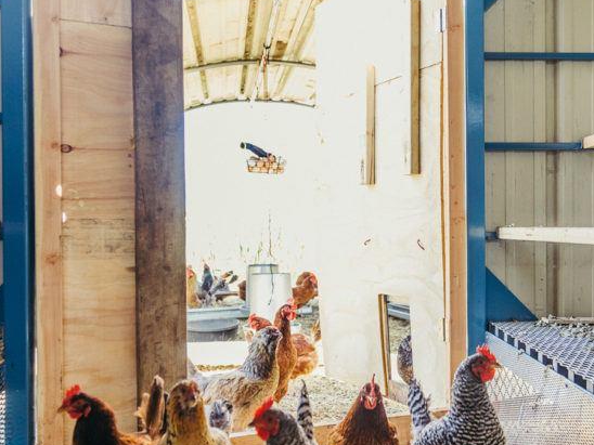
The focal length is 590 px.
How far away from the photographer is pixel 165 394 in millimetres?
2229

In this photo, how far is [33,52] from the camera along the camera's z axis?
2428mm

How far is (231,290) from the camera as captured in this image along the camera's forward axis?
25.4ft

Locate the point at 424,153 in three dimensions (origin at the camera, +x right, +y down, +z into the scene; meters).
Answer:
(0.72, -0.39, 3.28)

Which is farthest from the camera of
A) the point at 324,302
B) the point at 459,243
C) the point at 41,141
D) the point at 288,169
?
the point at 288,169

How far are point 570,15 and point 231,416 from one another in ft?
8.65

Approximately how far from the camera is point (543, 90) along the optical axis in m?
3.08

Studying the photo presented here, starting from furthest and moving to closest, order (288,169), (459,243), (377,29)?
1. (288,169)
2. (377,29)
3. (459,243)

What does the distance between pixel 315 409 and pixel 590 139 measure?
2182 millimetres

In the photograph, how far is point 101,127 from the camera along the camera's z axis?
8.24 ft

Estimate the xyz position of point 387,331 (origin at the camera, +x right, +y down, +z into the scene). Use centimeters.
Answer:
(63, 75, 395)

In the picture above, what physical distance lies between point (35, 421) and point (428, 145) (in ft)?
7.52

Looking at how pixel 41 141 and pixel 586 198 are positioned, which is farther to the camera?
pixel 586 198

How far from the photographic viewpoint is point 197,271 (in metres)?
8.72

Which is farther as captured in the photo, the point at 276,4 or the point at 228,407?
the point at 276,4

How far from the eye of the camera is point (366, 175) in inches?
153

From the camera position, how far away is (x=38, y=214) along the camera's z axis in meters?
2.40

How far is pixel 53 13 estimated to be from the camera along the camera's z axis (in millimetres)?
2438

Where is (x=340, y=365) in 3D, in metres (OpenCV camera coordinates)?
(0.33, 1.04, 4.24)

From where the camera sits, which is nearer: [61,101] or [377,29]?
[61,101]

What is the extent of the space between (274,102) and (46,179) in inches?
284

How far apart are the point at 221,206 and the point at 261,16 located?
419cm

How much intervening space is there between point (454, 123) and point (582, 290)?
3.74 ft
